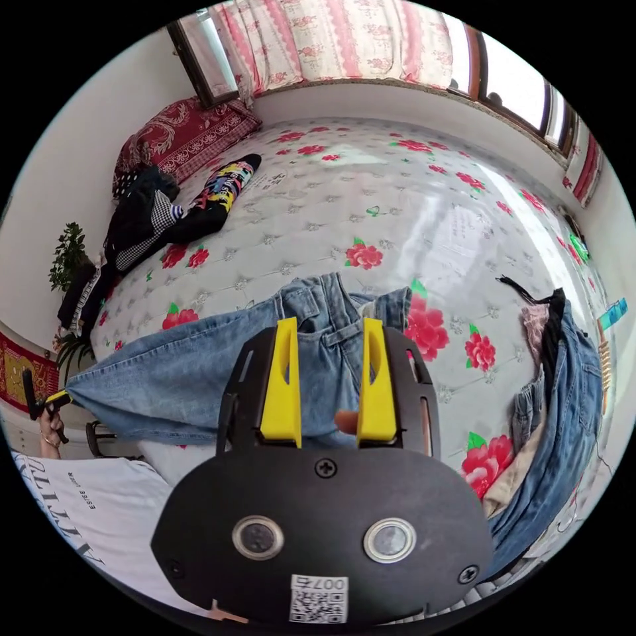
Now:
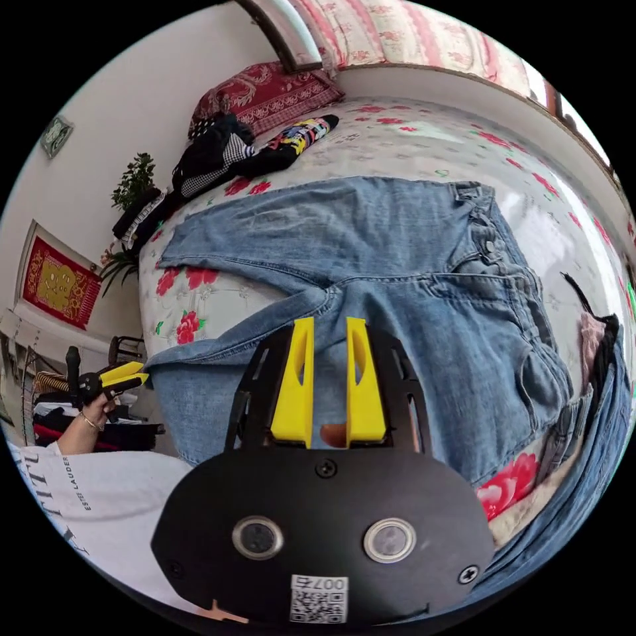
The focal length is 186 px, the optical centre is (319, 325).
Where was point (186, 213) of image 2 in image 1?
[127, 290]
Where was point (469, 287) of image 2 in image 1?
moved
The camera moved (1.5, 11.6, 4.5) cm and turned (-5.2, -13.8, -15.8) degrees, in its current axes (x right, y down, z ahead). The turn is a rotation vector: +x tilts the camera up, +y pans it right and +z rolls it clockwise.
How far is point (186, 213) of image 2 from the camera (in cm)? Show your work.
Match in image 1: (127, 290)
Lens distortion: too large to triangulate
Depth by eye ~ 66.5 cm
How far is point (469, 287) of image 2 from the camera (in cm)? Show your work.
Match in image 1: it moved, so can't triangulate
Depth by eye ~ 21.8 cm
